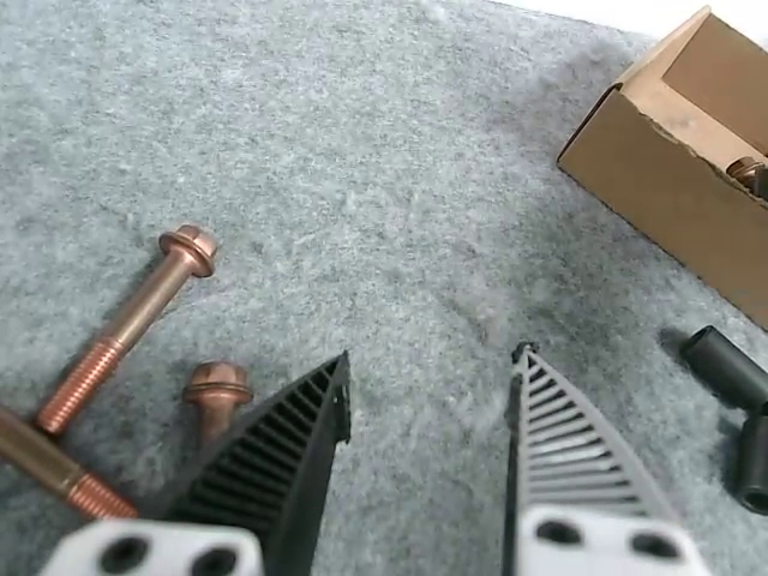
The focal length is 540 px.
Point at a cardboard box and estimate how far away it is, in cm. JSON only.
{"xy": [654, 147], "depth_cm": 24.6}
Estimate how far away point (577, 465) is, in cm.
9.2
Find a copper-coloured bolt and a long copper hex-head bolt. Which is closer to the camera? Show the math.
Copper-coloured bolt: pixel (217, 387), depth ≈ 15.8 cm
Long copper hex-head bolt: pixel (187, 246), depth ≈ 17.9 cm
Comparison: 15.8 < 17.9
Closer: copper-coloured bolt
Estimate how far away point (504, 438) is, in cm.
19.0
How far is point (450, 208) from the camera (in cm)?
24.6
